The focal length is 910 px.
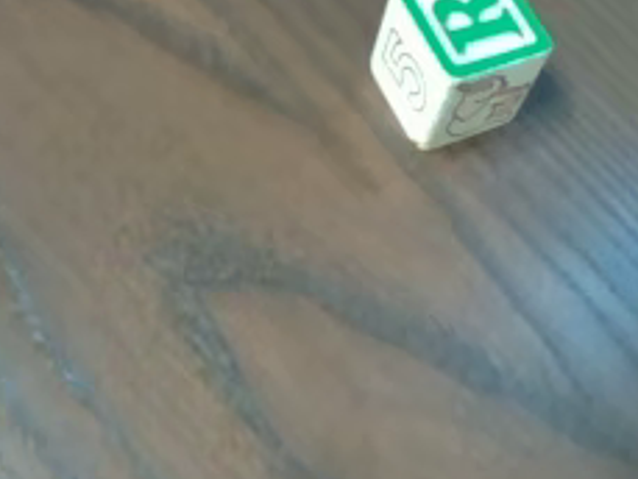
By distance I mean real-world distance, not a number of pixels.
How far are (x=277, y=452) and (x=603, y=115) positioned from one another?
0.124 meters

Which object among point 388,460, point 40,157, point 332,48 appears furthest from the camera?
point 332,48

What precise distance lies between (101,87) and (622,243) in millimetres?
130

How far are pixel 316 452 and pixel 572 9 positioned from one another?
5.75 inches

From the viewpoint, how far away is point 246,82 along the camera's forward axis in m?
0.225

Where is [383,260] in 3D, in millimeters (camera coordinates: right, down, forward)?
(15, 5, 208)

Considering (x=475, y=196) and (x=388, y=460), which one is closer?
(x=388, y=460)

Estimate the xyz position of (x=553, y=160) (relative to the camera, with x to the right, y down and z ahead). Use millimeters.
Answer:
(60, -20, 227)

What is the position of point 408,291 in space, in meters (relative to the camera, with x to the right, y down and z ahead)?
(0.021, 0.012, 0.205)

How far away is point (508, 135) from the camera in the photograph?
8.97 inches

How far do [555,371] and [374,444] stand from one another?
45 millimetres

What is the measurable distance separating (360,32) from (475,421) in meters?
0.105

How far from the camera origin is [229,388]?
19.0cm

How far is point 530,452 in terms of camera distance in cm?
19.1

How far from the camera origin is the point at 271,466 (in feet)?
0.603

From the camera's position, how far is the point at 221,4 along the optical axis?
23.4 cm

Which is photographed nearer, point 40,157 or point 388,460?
point 388,460

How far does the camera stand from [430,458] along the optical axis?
0.618 feet

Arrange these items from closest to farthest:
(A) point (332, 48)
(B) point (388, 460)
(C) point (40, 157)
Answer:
(B) point (388, 460) < (C) point (40, 157) < (A) point (332, 48)

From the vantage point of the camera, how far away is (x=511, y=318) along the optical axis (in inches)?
8.07

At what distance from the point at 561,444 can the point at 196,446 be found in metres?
0.078

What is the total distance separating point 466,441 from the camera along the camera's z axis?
19.1 cm
